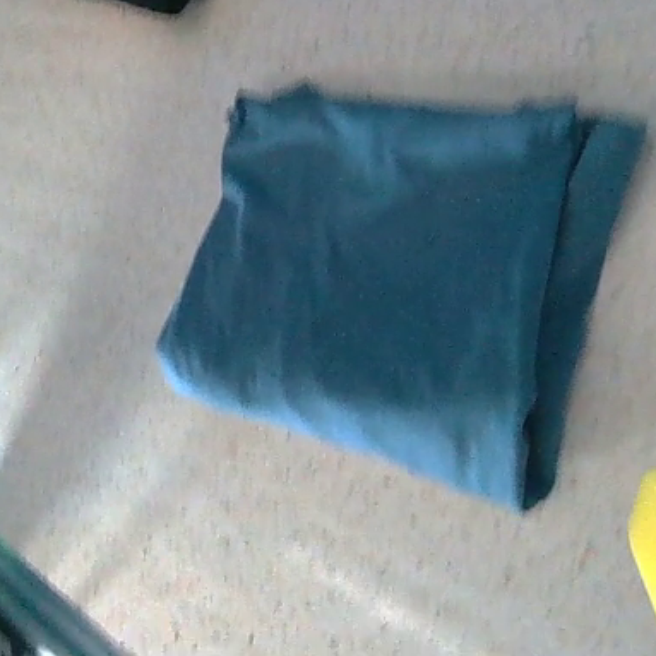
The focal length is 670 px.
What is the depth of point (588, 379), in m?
0.317
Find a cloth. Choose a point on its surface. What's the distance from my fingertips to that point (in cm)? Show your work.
Where the fingertips would meet: pixel (296, 502), depth ≈ 9.3 cm
Cloth: pixel (389, 290), depth ≈ 34.0 cm
Forward = object depth − fingertip depth = 34.0 − 9.3 = 24.7 cm
Right of the fingertips ≈ 5.1 cm
Down from the fingertips ≈ -1.6 cm
Straight-line distance = √(forward² + right² + down²) = √(24.7² + 5.1² + (-1.6)²) = 25.3 cm
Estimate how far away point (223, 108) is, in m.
0.480
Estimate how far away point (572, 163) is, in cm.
31.2
